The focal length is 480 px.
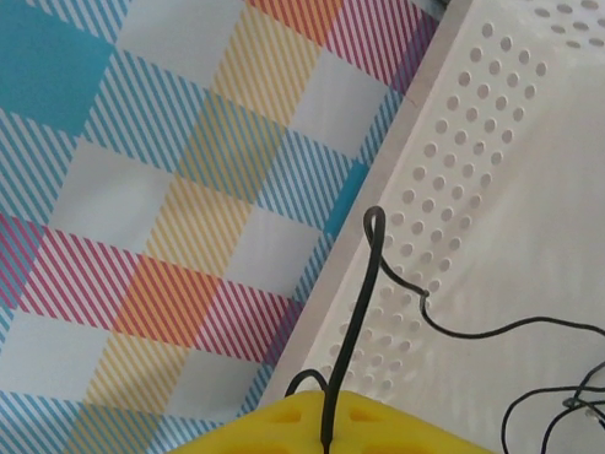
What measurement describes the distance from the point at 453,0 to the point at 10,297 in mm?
495

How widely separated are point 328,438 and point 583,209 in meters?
0.238

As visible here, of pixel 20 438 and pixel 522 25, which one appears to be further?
pixel 20 438

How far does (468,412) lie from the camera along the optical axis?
0.907 ft

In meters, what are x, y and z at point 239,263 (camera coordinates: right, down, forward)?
(-0.067, 0.039, 0.522)

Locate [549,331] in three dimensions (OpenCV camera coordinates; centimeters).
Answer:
(13.1, 5.6, 24.9)

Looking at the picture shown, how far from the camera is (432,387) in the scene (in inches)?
12.01

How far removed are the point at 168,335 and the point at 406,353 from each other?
296mm

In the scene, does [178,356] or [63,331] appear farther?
[178,356]

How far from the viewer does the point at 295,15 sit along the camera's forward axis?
0.468 meters

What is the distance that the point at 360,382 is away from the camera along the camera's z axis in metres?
0.309

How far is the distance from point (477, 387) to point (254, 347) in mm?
328

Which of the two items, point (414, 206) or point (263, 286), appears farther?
point (263, 286)

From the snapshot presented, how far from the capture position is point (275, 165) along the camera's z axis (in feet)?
1.656

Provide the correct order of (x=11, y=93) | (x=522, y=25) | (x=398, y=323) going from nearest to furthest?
(x=522, y=25) → (x=398, y=323) → (x=11, y=93)

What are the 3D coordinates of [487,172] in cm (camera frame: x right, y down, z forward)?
(11.5, -3.4, 29.6)

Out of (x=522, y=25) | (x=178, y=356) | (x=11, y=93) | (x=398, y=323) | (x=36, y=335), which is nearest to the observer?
(x=522, y=25)

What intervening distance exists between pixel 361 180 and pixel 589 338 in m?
0.341

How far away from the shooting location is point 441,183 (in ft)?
0.946

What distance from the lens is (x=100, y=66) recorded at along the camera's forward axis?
16.69 inches

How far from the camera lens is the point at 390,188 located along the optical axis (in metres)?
0.280

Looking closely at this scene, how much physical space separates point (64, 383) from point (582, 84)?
522 millimetres

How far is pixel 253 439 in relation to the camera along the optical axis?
0.072 metres
